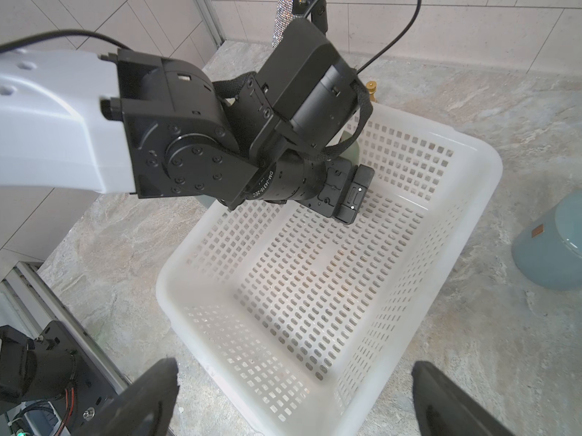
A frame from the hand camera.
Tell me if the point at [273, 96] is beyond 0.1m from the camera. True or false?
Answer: True
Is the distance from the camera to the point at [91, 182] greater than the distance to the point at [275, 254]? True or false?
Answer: False
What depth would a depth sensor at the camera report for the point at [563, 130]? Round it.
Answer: 0.36m
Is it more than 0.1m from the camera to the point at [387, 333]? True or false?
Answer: True
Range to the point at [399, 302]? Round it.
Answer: 0.26m
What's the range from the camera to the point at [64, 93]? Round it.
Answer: 0.12m
